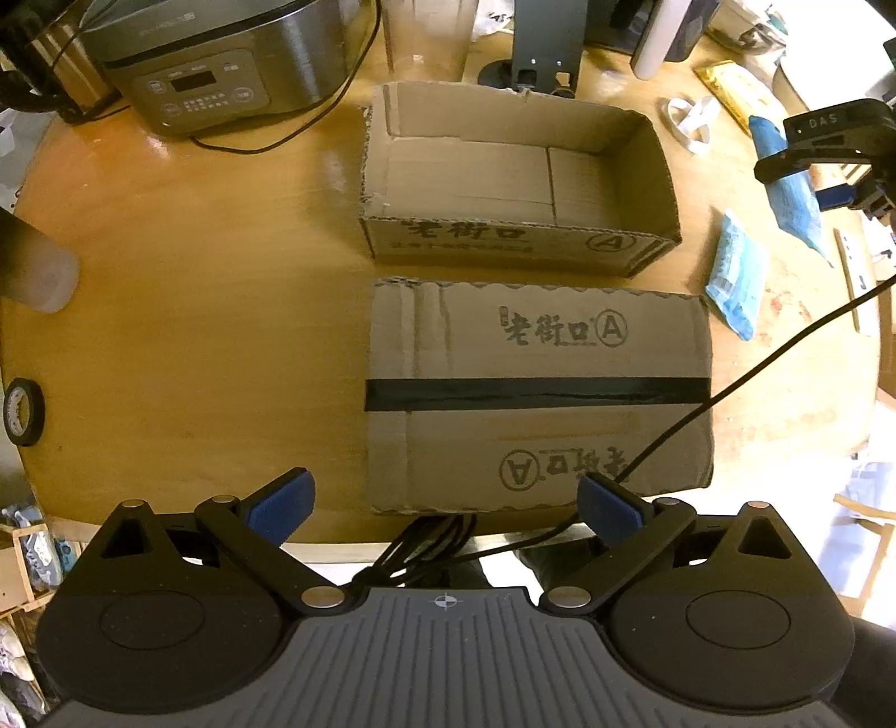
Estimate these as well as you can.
breadth of the flat taped box at <537, 392>:
13 cm
farther item, the open cardboard box at <516, 167> vs the flat taped box at <537, 392>:
the open cardboard box
